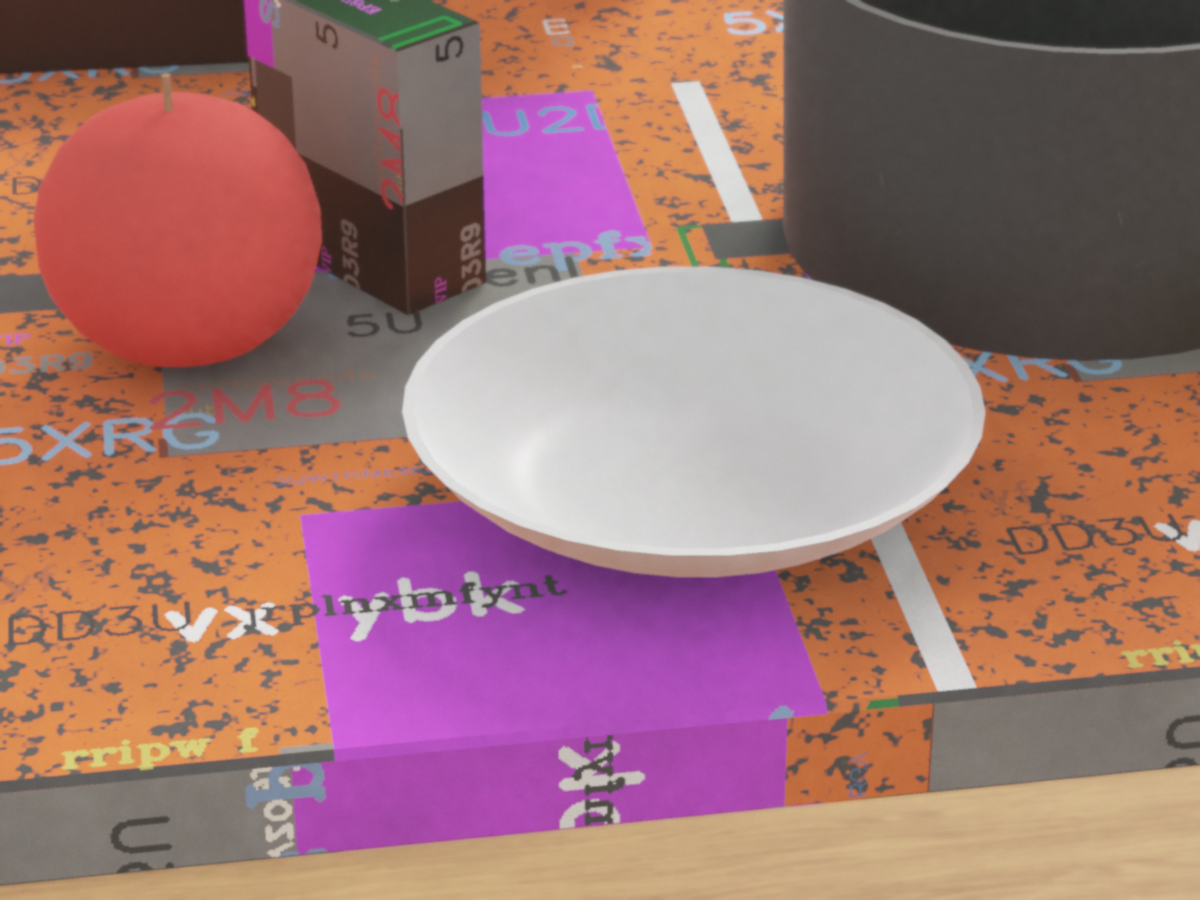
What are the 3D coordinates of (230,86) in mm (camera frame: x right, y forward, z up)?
(-124, 1046, 122)

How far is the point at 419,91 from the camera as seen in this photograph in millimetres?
873

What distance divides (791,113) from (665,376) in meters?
0.104

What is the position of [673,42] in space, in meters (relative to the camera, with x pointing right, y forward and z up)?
(0.025, 1.077, 0.141)

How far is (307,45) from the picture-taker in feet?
2.930

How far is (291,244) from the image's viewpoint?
2.791 feet

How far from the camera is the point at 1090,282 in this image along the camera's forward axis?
0.866 meters

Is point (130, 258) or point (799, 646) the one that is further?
point (130, 258)

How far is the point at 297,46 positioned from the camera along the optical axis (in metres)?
0.897

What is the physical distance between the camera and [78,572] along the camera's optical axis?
78.7 cm

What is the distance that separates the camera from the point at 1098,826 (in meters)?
1.929

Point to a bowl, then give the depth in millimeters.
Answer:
[693, 418], 845 millimeters

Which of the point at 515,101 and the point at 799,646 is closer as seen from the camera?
the point at 799,646

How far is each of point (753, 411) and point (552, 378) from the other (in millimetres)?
56

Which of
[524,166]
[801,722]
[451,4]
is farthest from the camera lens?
[451,4]

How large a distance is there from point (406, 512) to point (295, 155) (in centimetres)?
11.7

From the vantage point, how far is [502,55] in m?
1.068

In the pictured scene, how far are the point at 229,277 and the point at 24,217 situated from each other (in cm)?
14.7
